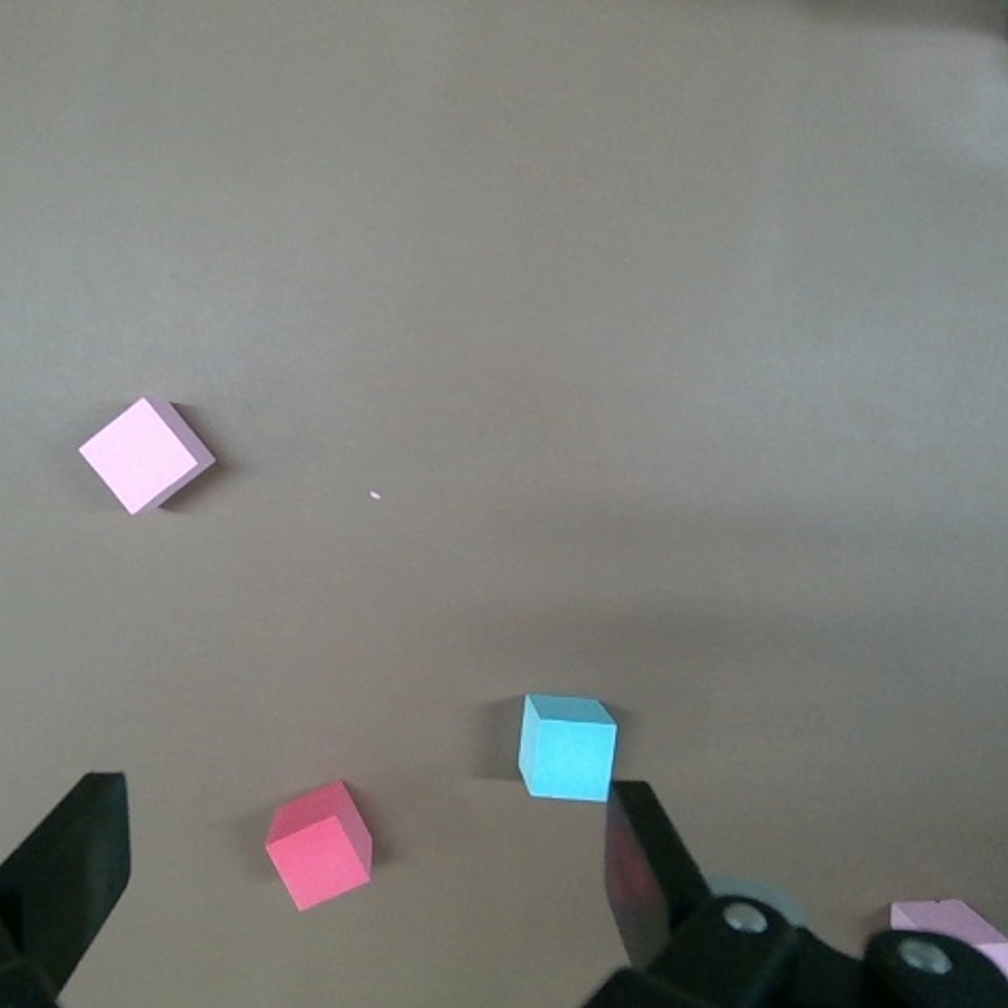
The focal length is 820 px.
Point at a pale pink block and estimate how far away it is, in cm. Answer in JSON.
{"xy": [145, 452], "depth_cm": 57.3}
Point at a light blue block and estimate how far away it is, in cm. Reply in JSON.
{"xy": [570, 733], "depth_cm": 60.6}
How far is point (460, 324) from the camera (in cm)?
63.0
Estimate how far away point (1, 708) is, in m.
0.652
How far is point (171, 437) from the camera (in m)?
0.572
